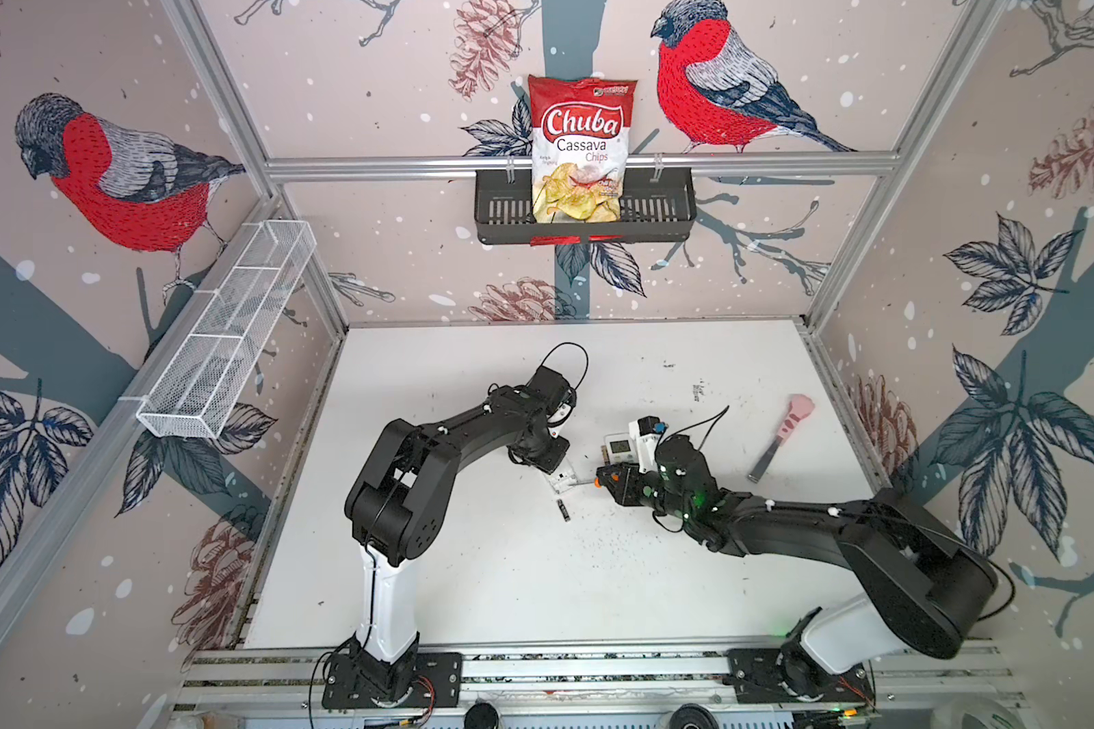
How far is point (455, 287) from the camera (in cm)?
120.6
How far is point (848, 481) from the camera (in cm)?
96.4
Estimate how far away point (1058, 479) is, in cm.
66.4
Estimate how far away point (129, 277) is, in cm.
68.8
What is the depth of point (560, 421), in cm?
85.3
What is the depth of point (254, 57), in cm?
81.6
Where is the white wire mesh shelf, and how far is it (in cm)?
(193, 390), 71.8 cm
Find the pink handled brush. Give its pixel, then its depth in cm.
(802, 406), 104.2 cm
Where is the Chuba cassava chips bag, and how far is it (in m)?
(579, 129), 0.843 m
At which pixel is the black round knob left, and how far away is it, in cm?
(482, 726), 62.3 cm
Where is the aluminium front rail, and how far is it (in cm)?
(535, 701), 73.4 cm
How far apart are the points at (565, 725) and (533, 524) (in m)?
0.304
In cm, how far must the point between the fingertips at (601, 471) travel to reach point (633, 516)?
11.2
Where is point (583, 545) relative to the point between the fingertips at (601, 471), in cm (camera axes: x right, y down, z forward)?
-3.2, 13.1, -0.4
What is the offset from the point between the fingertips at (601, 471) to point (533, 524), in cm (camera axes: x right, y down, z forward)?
-12.3, 10.0, 1.8
